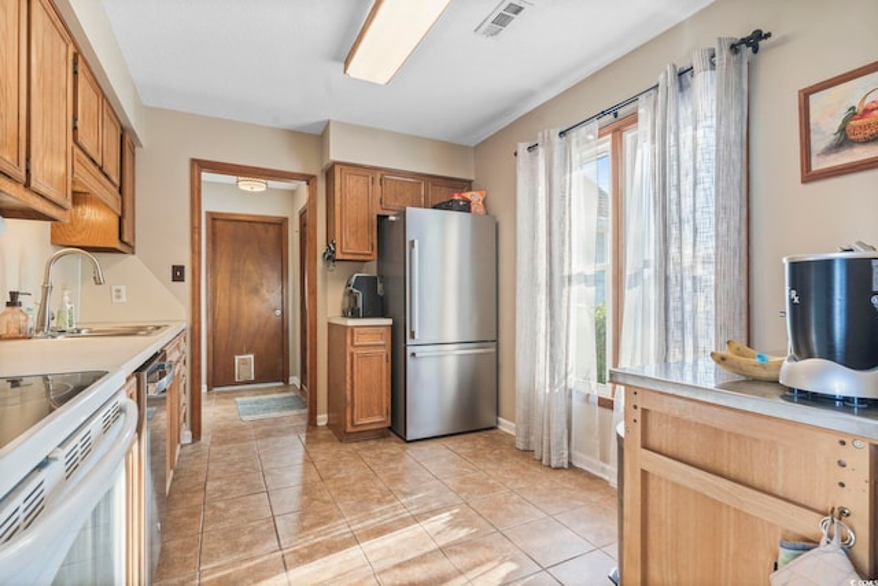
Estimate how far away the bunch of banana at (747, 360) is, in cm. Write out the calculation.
Edge pixels: (711, 352), (779, 376)
Physical size: about 18.8 cm
Size in pixels = sqrt((779 - 711)^2 + (376 - 352)^2) = 72 px
Focal length: about 440 px
Distance = focal length * physical size / size in pixels = 440 * 18.8 / 72 = 114.9 cm
